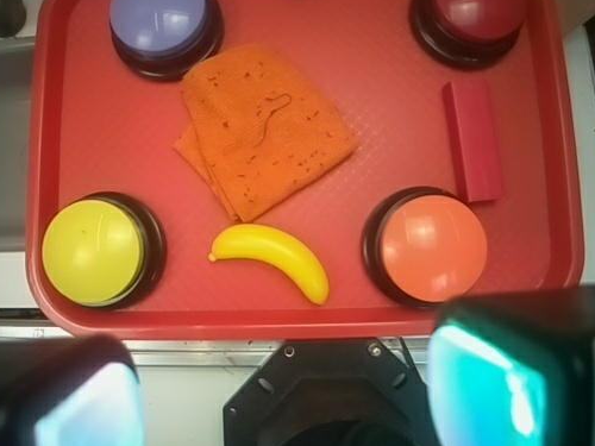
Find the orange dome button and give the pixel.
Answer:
[432,246]

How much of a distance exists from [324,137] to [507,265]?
0.17 m

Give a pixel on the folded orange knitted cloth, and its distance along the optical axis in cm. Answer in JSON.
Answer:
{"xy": [265, 130], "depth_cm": 29.1}

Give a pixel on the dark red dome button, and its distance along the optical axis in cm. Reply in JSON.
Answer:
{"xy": [476, 1], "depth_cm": 28.2}

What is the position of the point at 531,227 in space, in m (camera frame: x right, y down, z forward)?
(0.181, 0.004, 0.300)

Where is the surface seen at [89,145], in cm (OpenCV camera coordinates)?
(-16.1, -6.0, 29.7)

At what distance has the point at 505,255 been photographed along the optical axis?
11.68 inches

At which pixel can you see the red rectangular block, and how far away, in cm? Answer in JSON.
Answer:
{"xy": [474, 140], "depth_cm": 29.3}

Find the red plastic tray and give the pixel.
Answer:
(62, 106)

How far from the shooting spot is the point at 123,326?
0.891 feet

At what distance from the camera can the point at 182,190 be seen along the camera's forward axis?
11.65 inches

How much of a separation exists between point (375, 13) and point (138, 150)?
21.7 centimetres

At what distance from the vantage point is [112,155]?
29.6cm

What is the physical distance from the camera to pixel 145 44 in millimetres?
275

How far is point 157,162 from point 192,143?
31mm

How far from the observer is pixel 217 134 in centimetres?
28.9

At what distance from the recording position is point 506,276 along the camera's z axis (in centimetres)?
29.5

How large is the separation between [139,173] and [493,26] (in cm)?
28.9

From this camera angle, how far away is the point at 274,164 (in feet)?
0.95
